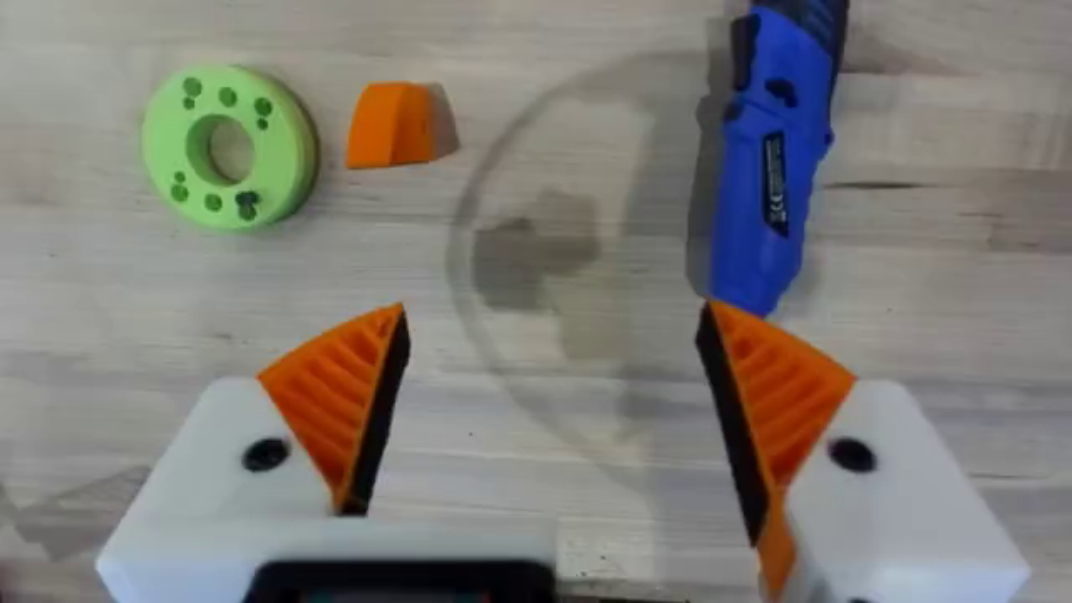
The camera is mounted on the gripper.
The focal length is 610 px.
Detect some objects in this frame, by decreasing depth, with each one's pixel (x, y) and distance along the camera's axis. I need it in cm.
green plastic ring: [180, 119], 32.6 cm
blue cordless screwdriver: [786, 54], 28.9 cm
orange plastic block: [392, 123], 26.9 cm

